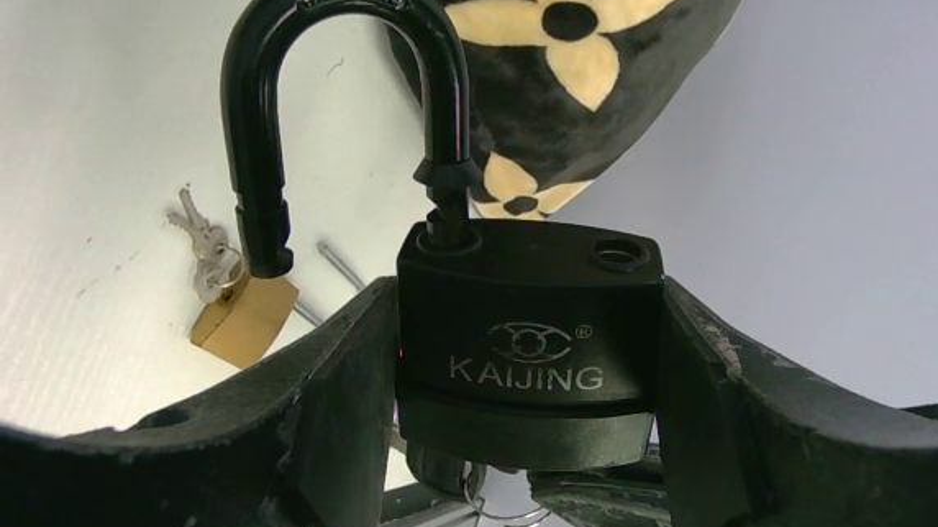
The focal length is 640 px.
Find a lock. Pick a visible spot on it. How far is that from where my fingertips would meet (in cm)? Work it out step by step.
Where the fingertips would meet: at (524, 292), depth ≈ 14.9 cm
Lock: at (530, 342), depth ≈ 12.4 cm
Ahead = object depth - fingertip depth = 12.4 - 14.9 = -2.5 cm
Right of the fingertips ≈ 0.2 cm
Down from the fingertips ≈ 0.6 cm
Distance = sqrt(ahead^2 + right^2 + down^2) = sqrt((-2.5)^2 + 0.2^2 + 0.6^2) = 2.6 cm
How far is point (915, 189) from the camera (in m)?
0.655
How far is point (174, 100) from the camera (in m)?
0.312
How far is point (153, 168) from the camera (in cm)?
31.0
